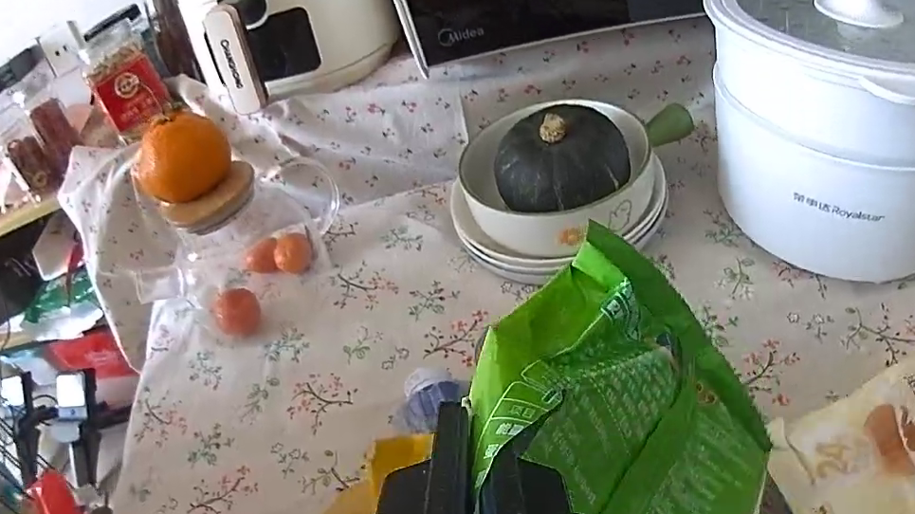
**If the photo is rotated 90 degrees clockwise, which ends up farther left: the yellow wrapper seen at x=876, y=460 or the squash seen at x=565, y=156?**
the yellow wrapper

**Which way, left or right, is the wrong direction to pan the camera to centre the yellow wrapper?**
left

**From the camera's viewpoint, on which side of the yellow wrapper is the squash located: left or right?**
left

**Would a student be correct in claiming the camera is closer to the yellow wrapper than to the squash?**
yes

